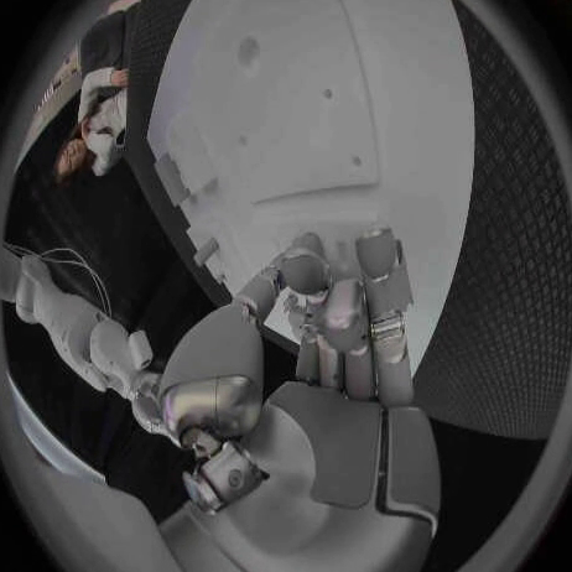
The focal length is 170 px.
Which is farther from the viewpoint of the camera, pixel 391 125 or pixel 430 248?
pixel 430 248

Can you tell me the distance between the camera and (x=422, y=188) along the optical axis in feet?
0.204

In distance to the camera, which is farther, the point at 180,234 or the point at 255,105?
the point at 180,234

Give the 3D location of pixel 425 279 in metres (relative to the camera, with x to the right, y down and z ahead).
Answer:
(0.091, -0.004, 0.088)

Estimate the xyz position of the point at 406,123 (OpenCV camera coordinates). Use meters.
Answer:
(0.054, -0.060, 0.050)

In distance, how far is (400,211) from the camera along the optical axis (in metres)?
0.077

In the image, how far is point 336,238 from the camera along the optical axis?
0.107 m

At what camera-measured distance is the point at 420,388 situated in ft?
0.546

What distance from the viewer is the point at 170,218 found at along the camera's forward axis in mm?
385

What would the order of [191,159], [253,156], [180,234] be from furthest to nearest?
[180,234] → [191,159] → [253,156]

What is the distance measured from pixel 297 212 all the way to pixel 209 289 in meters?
0.525

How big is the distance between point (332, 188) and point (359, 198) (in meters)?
0.018

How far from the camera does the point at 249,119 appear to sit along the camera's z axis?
0.091 m

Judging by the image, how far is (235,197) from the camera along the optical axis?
0.524ft

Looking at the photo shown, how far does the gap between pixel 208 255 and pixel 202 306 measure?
1260 mm

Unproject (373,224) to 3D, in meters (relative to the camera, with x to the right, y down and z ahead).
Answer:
(0.050, -0.028, 0.087)

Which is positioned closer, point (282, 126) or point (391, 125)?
point (391, 125)

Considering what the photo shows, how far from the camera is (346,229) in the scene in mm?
99

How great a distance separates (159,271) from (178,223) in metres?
0.881

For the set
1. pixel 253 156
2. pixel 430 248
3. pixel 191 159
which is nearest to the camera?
pixel 430 248

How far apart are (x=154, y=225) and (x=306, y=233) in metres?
1.186

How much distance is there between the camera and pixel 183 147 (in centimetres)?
12.7

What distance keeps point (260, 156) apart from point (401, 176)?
90 mm
